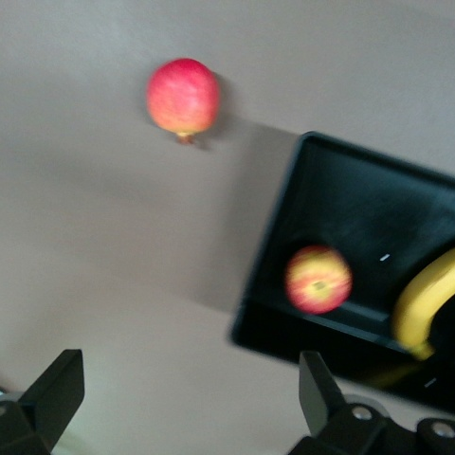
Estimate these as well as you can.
Would the NumPy slice img[:, img.shape[1] // 2:] include the apple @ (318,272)? yes
If the apple were pushed sideways toward the image's middle, would it go right or left? left
